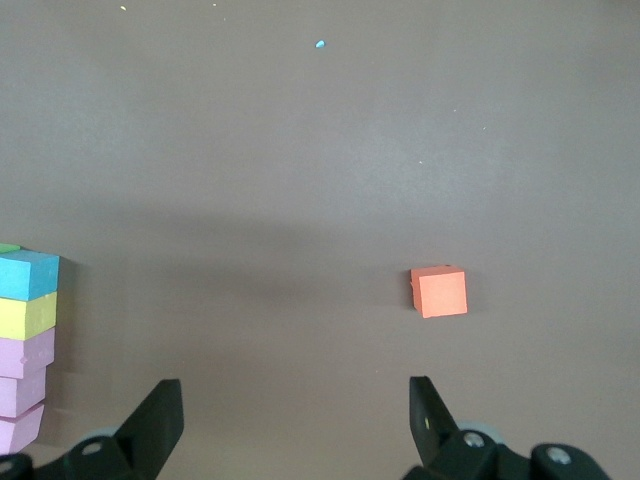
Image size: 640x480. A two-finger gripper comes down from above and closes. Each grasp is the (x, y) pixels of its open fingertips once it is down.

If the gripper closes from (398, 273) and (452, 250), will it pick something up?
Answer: No

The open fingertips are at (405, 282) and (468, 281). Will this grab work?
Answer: Yes

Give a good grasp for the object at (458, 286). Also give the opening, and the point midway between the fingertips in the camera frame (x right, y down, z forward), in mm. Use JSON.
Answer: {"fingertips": [[407, 292], [466, 285]], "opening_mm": 83, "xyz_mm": [163, 68, 551]}

